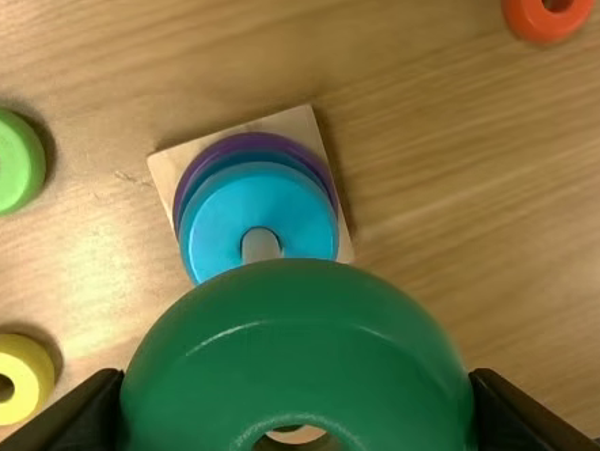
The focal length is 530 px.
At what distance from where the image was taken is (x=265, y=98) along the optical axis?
0.885ft

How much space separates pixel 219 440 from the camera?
0.250 ft

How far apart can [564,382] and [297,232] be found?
8.95 inches

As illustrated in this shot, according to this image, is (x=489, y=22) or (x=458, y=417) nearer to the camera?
(x=458, y=417)

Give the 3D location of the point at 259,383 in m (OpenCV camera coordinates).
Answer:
(-0.006, 0.022, 0.075)

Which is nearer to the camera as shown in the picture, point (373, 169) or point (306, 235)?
point (306, 235)

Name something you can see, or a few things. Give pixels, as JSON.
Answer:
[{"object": "pale round peg", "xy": [261, 245]}, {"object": "thick dark green ring", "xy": [297, 374]}]

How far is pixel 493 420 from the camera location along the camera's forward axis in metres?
0.070

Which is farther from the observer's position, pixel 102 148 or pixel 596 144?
pixel 596 144

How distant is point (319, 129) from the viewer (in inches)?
10.91

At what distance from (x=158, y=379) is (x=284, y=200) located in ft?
0.445

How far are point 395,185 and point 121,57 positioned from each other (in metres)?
0.155

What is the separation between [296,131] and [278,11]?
61 millimetres

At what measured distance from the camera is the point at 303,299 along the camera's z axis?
3.04 inches

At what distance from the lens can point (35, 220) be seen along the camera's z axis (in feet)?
0.890

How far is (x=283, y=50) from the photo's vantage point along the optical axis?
265 millimetres

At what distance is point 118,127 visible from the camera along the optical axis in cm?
26.5

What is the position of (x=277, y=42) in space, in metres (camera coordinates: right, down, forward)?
(-0.011, -0.091, 0.264)
